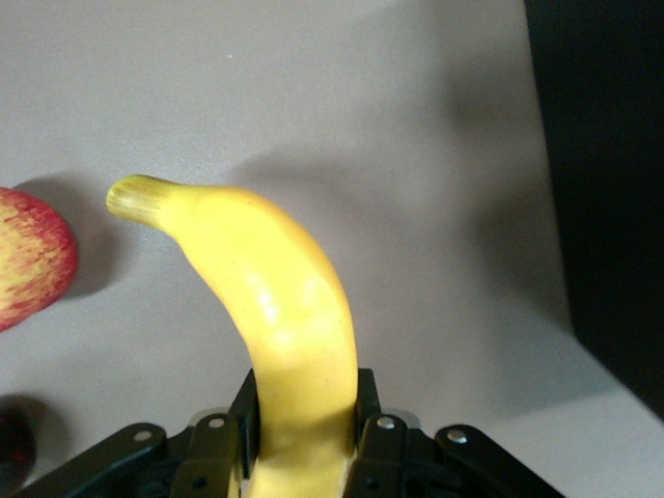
How far does the spot at 243,261 lie from the point of view of this shot, in meters? Roughly is fine.
Answer:
0.13 m, roughly.
How far does the spot at 266,469 lie from the point of view of this shot, in meters? Roughly is fine.
Answer:
0.14 m, roughly.
How far does the spot at 224,78 lie from the point of view of this shot, in meters? Roughly is fine.
Answer:
0.21 m, roughly.
